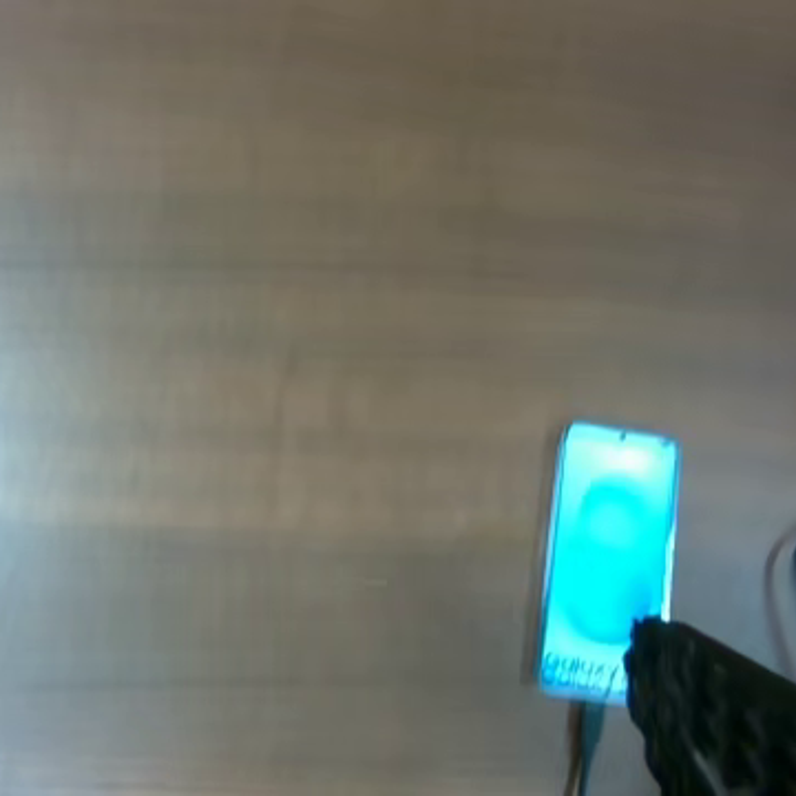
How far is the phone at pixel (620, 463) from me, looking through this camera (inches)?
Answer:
16.3 inches
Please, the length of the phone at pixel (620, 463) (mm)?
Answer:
151 millimetres
